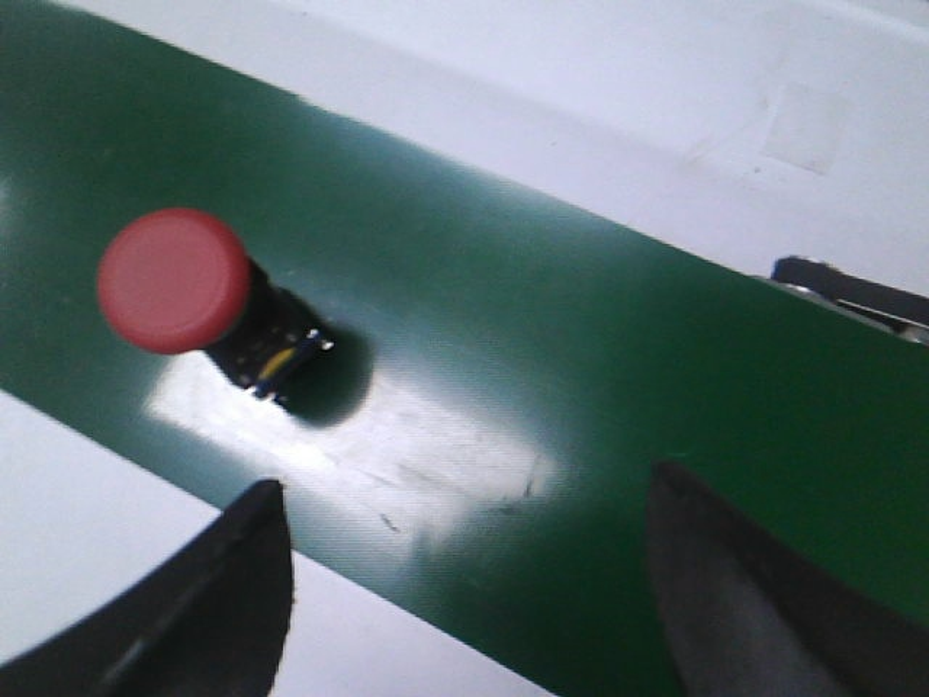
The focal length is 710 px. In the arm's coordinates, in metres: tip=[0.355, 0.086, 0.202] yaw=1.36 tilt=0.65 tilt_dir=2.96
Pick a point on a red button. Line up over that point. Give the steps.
Red button: pixel (172, 276)
Going straight down, the gripper lands at: (486, 536)
Error right in the picture ≈ -0.071 m
Error up in the picture ≈ 0.059 m
Picture right, in the arm's axes = (cos(yaw), sin(yaw)) = (cos(1.36), sin(1.36)) = (0.209, 0.978)
Picture up, in the arm's axes = (-sin(yaw), cos(yaw)) = (-0.978, 0.209)
Move = error right × picture right + error up × picture up = -0.071 × (0.209, 0.978) + 0.059 × (-0.978, 0.209) = (-0.073, -0.057) m
Goal = tip + move = (0.355, 0.086) + (-0.073, -0.057) = (0.282, 0.029) m
Distance to move = √((-0.073)² + (-0.057)²) = 0.093 m
Lined up already (within 0.02 m)? 0.093 ≥ 0.02, so no
